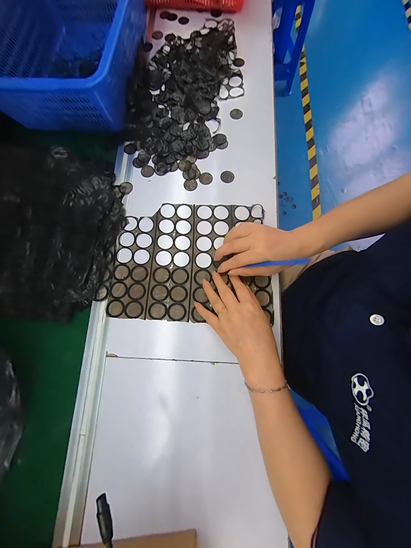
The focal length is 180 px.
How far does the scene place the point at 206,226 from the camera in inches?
14.11

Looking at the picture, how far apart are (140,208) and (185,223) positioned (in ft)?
0.32

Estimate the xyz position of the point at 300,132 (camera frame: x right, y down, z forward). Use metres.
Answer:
(0.642, -0.957, 1.234)

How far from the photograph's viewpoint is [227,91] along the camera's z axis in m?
0.42

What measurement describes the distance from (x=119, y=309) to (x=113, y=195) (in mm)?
213

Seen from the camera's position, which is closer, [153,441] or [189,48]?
[153,441]

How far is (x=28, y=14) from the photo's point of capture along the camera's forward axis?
0.44 meters

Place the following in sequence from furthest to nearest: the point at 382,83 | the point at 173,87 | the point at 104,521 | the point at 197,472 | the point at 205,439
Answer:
the point at 382,83
the point at 173,87
the point at 205,439
the point at 197,472
the point at 104,521

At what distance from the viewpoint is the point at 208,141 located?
0.39 metres

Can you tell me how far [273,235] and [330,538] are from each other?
0.35m

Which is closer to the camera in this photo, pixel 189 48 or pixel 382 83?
pixel 189 48

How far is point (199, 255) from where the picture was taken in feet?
1.14

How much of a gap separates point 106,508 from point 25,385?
0.875 ft

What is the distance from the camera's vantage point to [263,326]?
0.859 ft

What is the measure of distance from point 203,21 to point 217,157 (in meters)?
0.40

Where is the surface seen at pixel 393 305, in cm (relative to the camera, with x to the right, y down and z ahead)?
(19.2, 3.3, 18.7)

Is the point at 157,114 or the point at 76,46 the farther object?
the point at 76,46

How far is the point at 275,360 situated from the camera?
0.823 feet

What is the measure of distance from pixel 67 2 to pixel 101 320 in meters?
0.73

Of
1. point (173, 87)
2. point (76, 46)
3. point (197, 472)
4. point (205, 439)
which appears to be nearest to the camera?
point (197, 472)

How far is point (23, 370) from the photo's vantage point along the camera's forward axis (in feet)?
1.07

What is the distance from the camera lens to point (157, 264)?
34.5 centimetres

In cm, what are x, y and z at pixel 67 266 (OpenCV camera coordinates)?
(-23.9, -1.3, 31.7)
